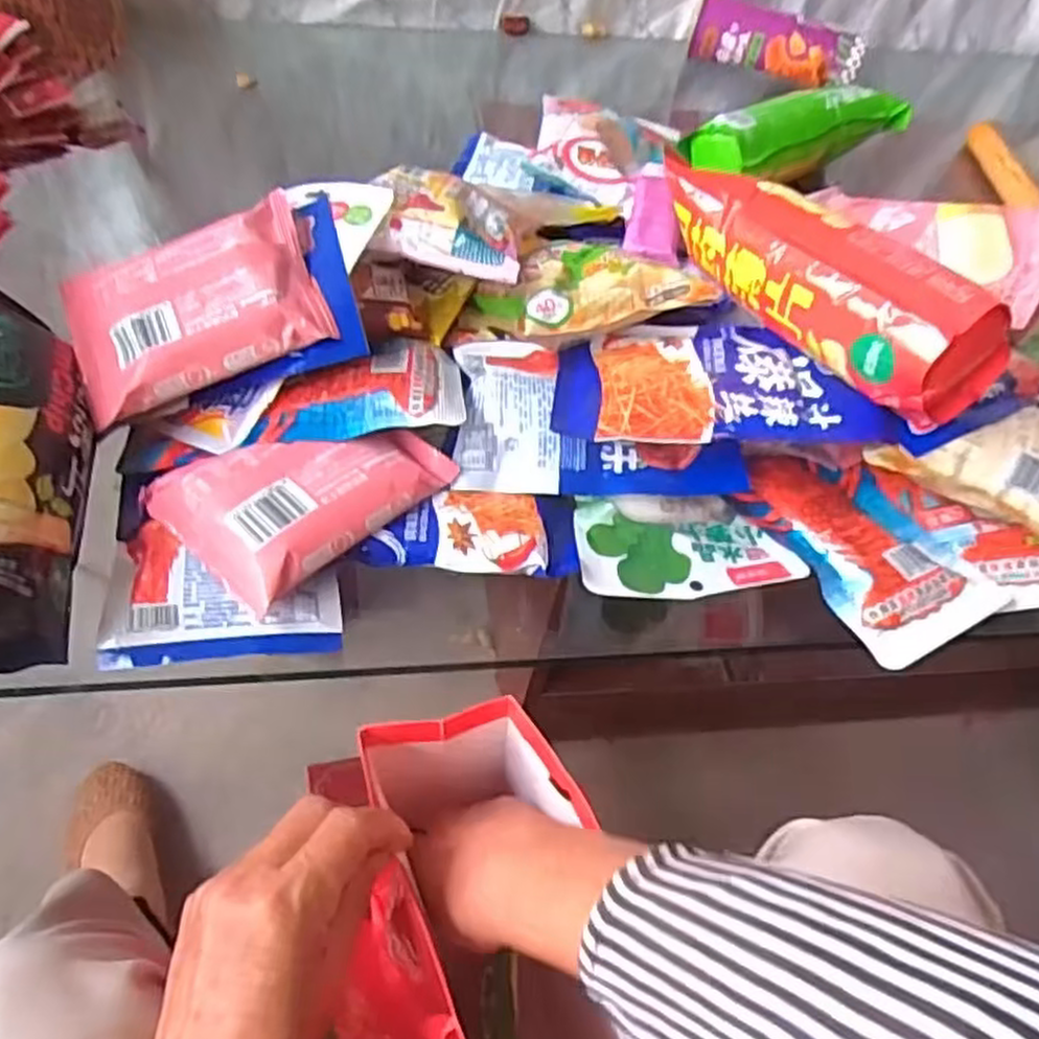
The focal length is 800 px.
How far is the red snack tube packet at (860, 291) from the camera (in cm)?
44.5
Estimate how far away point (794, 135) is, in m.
0.646
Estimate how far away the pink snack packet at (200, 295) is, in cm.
44.4
